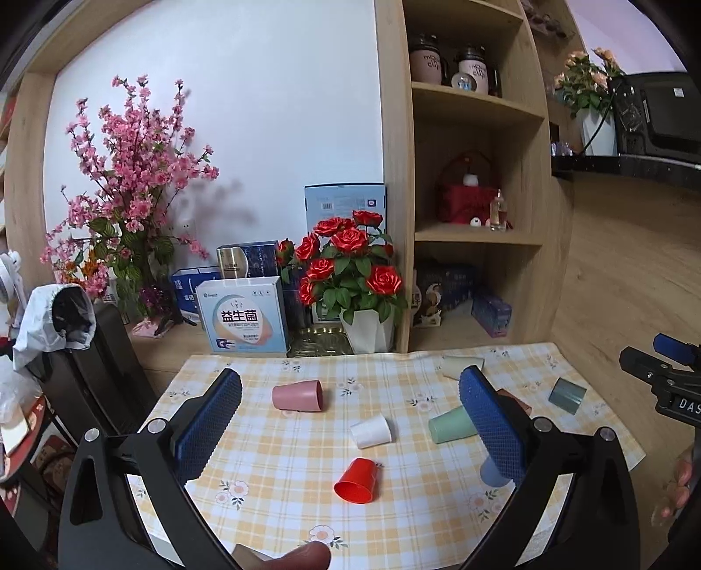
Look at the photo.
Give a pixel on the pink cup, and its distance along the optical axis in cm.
(x=298, y=396), 53.7 cm

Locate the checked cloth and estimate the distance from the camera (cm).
(x=285, y=460), 43.2 cm

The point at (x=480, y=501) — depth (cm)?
I'd say 31.4 cm.

